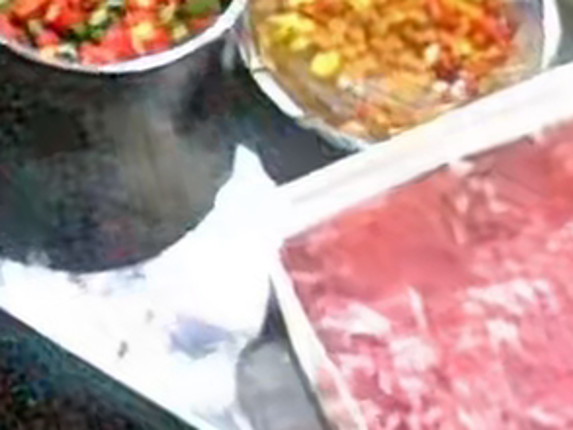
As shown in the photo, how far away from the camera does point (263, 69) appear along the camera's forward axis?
0.788m

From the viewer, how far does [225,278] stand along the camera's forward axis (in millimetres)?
786

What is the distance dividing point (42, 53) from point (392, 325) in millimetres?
213

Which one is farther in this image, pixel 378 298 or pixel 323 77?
pixel 323 77

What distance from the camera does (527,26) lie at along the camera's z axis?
32.30 inches

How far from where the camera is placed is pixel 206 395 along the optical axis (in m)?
0.764

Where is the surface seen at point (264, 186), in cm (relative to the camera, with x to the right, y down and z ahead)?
(-1.2, -1.5, 80.4)

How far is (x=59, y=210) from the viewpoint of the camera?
2.597ft

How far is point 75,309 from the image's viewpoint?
774 mm

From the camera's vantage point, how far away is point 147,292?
782mm

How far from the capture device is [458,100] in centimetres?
82.5

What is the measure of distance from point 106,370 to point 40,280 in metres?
0.060

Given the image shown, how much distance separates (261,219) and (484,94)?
132 mm

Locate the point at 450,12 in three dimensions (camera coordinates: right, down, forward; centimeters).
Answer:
(8.9, -11.0, 83.4)

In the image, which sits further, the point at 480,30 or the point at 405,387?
the point at 480,30

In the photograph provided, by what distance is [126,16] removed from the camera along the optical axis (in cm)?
74.0

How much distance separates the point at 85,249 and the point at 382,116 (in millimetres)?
176

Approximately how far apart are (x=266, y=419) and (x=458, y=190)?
0.488ft

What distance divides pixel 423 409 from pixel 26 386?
200 millimetres

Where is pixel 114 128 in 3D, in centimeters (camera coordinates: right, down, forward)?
(-9.2, -4.6, 80.2)
